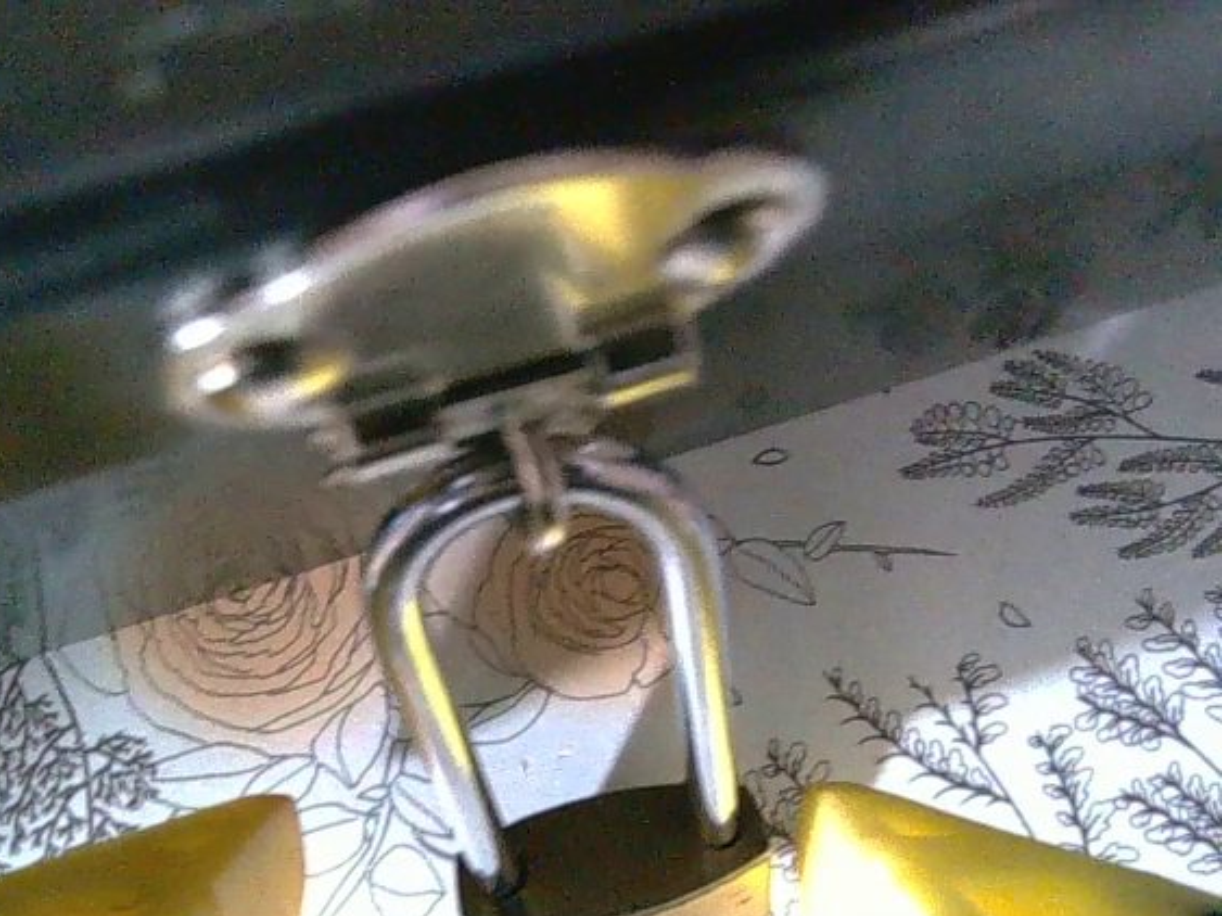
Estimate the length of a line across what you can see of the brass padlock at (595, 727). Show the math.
Physical span ≈ 3.0 cm
Edges: (425, 757), (727, 705)
Apparent span = √((727 − 425)² + (757 − 705)²) = 306 px
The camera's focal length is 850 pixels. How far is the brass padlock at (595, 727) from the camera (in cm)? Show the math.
Depth = focal length × physical span / apparent span = 850 × 3.0 / 306 = 8.3 cm
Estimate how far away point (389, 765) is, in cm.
10.3
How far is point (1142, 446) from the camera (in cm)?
10.8
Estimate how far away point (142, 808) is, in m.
0.102
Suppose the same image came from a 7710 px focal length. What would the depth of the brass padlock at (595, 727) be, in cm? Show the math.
Depth = focal length × physical span / apparent span = 7710 × 3.0 / 306 = 75.6 cm
